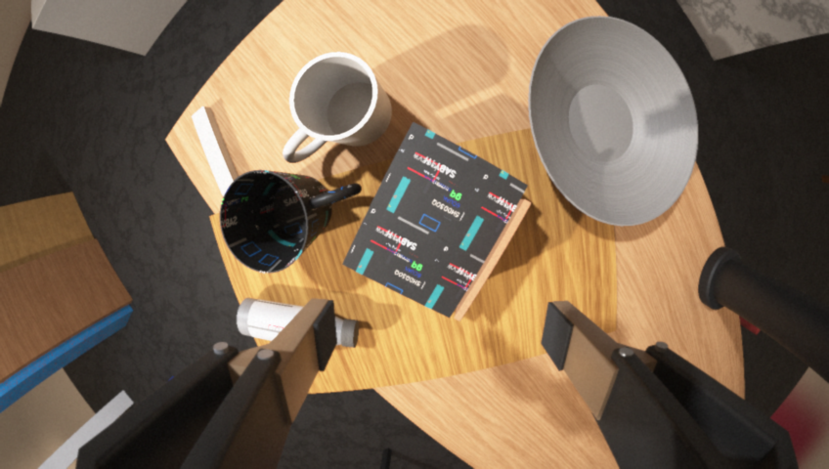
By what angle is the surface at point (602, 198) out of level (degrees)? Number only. 40
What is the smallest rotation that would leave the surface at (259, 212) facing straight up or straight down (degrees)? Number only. 85
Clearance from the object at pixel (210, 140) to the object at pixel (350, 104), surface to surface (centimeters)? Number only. 9
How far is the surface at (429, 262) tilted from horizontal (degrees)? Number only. 0
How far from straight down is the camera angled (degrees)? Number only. 13
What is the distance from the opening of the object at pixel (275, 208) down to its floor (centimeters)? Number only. 9
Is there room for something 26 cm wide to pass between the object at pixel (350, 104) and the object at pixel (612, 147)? Nope
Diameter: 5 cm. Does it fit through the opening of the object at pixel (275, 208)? Yep
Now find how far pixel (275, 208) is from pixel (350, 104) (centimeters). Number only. 13
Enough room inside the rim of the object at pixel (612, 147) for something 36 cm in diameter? Nope
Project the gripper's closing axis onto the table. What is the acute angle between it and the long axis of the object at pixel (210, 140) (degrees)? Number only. 64
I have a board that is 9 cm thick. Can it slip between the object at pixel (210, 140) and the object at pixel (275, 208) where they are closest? Nope
